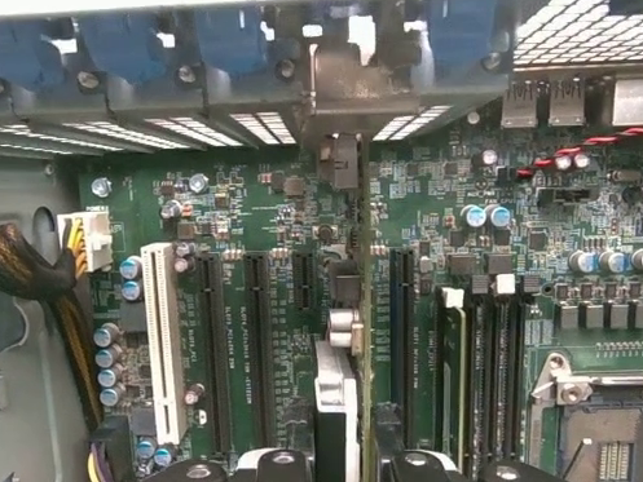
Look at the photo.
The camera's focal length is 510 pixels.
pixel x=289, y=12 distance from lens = 9.8 cm.
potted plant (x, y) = Not in view.
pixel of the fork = Can't see any fork.
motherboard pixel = x=286, y=226
